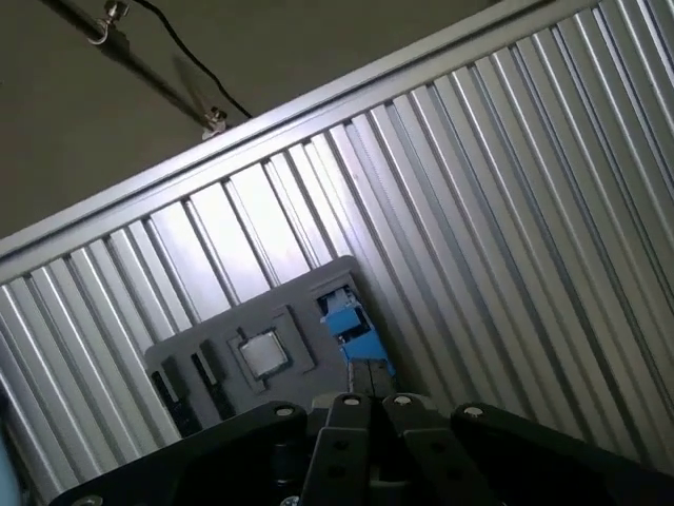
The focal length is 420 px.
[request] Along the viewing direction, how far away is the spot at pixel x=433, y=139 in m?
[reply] 0.367 m.
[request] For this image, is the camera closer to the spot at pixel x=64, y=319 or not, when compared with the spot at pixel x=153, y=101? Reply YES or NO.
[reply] YES.
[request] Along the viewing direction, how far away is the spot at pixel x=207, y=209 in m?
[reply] 0.367 m.
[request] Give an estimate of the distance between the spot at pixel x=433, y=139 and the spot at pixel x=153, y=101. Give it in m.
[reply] 0.873 m.
